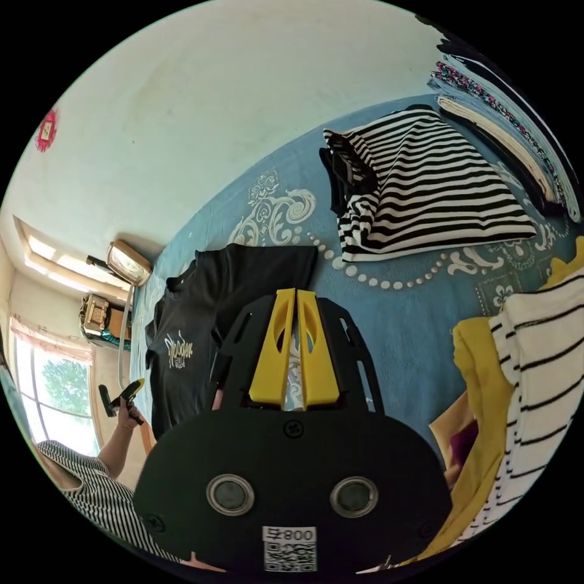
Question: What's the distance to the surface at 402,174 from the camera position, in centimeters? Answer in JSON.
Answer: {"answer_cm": 21.9}

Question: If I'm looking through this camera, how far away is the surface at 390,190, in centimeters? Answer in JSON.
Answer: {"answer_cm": 21.5}

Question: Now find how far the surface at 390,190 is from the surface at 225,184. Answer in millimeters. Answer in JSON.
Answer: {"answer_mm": 695}

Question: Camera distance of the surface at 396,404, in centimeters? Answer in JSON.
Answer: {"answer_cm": 15.9}

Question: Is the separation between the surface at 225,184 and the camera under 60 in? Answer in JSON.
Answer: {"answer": true}

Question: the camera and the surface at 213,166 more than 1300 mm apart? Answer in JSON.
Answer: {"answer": false}

